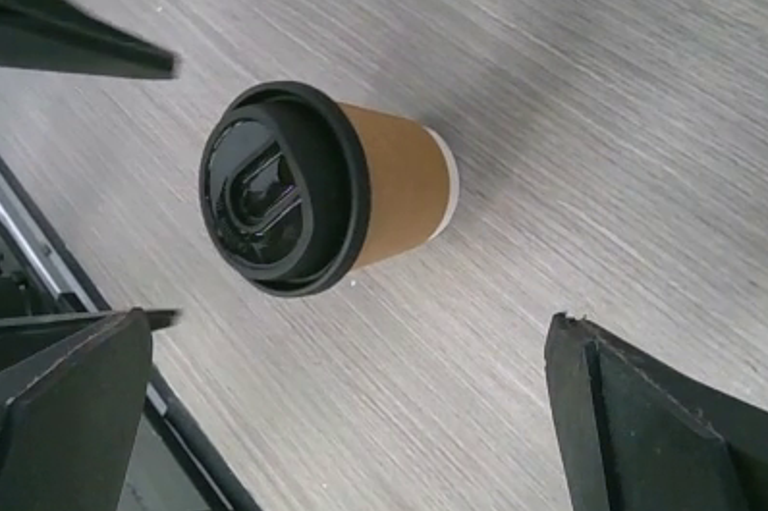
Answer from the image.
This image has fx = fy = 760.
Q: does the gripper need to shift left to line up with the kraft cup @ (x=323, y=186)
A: Yes
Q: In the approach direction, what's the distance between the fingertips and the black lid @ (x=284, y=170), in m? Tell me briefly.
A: About 0.127 metres along the axis.
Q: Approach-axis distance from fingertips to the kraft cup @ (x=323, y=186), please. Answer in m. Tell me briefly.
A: 0.117 metres along the approach axis.
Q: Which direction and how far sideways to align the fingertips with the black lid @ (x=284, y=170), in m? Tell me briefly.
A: Best guess: 0.028 metres left.
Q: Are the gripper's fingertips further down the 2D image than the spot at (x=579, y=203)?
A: Yes.
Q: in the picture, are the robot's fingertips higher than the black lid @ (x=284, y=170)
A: No.
